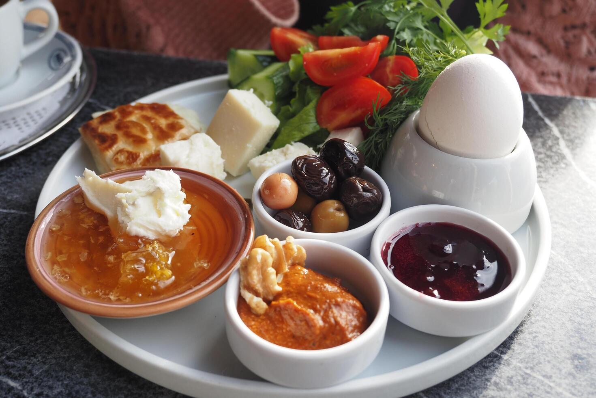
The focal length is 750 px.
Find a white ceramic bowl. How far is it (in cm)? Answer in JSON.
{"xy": [315, 360], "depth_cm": 26.9}
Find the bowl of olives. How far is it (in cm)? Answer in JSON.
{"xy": [322, 198], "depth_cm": 35.1}
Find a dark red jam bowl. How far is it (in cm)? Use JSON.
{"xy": [446, 262], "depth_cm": 31.2}
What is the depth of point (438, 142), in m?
0.342
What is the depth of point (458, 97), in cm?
32.9
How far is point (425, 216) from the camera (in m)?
0.335
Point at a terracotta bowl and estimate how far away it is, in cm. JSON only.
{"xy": [159, 305], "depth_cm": 29.6}
